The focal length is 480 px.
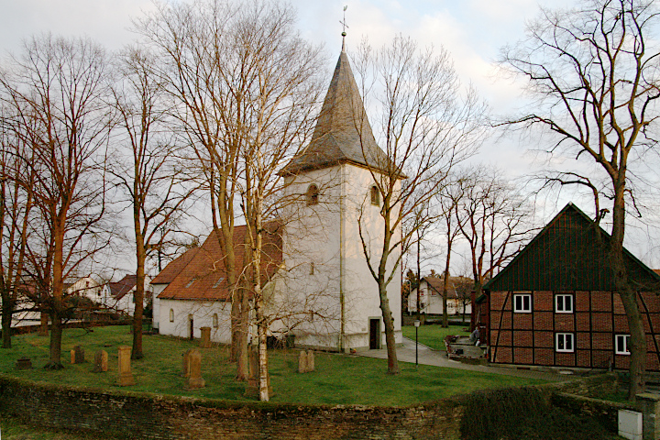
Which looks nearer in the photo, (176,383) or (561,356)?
(176,383)

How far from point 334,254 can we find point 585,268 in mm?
11876

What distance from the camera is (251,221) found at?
15117 millimetres

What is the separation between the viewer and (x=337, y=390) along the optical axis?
52.8ft

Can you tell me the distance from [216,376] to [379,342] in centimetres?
1142

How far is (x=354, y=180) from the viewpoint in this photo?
85.6ft

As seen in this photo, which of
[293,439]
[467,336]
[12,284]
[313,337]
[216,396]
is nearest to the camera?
[293,439]

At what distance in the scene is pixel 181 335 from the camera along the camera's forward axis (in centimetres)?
3191

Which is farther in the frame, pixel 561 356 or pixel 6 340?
pixel 6 340

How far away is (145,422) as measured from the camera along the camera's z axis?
1280 centimetres

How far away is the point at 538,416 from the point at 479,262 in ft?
84.8

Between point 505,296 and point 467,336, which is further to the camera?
point 467,336

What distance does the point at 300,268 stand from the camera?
2703cm

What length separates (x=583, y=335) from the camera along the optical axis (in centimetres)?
2033

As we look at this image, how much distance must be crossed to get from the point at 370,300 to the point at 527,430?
13.2 metres

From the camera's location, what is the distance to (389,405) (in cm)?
1255

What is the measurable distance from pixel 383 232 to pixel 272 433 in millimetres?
16736

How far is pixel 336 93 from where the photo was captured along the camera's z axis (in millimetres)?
26812

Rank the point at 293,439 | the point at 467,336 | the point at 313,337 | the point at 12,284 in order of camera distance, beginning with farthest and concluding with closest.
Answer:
the point at 467,336 > the point at 313,337 > the point at 12,284 > the point at 293,439

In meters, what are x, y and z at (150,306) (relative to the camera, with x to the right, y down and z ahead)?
(-17.54, 8.48, 46.75)

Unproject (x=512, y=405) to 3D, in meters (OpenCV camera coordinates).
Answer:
(5.30, 5.38, 13.86)

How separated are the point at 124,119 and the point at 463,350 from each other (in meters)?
21.3

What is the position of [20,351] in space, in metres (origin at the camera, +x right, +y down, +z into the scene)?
(-16.36, 6.96, 25.27)
